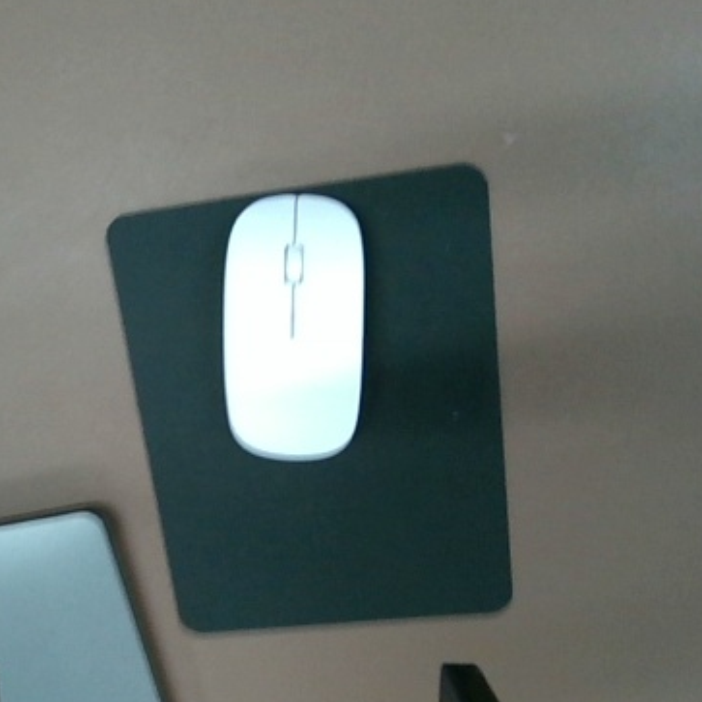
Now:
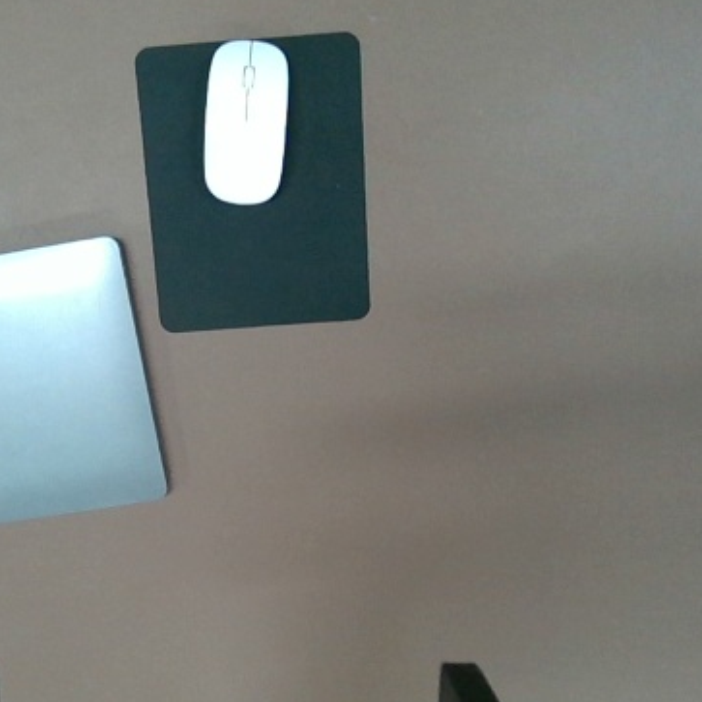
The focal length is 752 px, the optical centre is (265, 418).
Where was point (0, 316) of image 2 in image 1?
out of view
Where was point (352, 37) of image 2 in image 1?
[475, 172]
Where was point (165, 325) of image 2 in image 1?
[186, 623]
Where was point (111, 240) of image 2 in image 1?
[93, 516]
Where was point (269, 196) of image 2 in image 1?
[340, 443]
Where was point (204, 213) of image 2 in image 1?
[234, 469]
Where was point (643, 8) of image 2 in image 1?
out of view
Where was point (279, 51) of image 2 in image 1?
[345, 210]
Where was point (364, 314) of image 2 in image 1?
[503, 605]
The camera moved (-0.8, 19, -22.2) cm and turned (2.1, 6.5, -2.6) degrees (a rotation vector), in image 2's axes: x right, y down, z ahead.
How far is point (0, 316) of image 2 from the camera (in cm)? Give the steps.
Same point in image 1: out of view, so can't triangulate
Depth by eye ≈ 58.1 cm
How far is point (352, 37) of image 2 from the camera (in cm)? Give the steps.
Same point in image 1: (475, 172)
Lens distortion: small
Without the rotation = (475, 172) rotated by (-2.1, -6.5, 2.6) degrees = (394, 215)
Parallax in y = 215 − 37 = 178 px
Pixels from centre = 215 − 418 = -203 px
Depth = (focal length × move down − pixels from centre × move ahead) ÷ parallax = (752 × 19 − (-203) × (-22.2)) ÷ 178 = (14288 − 4506.6) ÷ 178 = 9781.4 ÷ 178 = 55.0 cm
